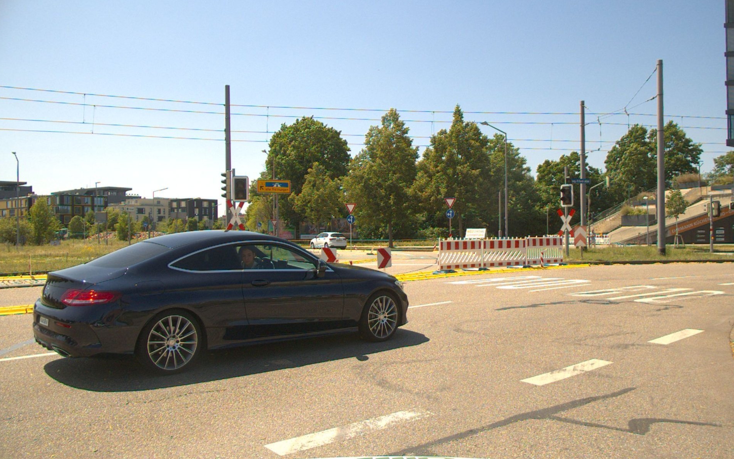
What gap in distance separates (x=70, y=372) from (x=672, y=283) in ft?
50.2

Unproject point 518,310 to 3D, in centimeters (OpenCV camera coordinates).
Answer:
(273, 138, 1115)

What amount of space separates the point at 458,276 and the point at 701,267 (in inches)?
384

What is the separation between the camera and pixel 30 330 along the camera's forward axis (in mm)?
5436

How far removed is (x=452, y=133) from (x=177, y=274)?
51.4 meters

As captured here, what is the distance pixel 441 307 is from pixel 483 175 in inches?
1891

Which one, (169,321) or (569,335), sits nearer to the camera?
(169,321)

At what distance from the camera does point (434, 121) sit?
32.9 meters

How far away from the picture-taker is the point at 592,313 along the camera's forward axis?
34.9ft

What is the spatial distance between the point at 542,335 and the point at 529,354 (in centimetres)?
127

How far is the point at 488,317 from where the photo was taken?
1016cm

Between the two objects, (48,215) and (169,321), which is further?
(48,215)

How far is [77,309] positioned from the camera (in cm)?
572

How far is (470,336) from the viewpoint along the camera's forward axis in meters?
8.46

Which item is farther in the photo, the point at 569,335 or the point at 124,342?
the point at 569,335

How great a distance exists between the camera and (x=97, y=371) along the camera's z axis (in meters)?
6.29

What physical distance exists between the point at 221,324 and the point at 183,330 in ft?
1.39

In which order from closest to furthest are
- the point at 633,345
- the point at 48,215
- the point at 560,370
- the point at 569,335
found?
1. the point at 560,370
2. the point at 633,345
3. the point at 569,335
4. the point at 48,215

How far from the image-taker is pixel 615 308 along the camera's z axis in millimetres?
11408

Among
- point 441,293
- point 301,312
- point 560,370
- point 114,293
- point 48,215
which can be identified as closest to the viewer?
point 114,293

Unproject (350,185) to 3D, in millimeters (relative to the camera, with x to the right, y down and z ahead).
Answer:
(-1599, -4207, 62100)

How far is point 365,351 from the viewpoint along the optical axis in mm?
7556

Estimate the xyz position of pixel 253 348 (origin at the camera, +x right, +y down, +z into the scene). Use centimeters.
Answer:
(-137, 138, 758)
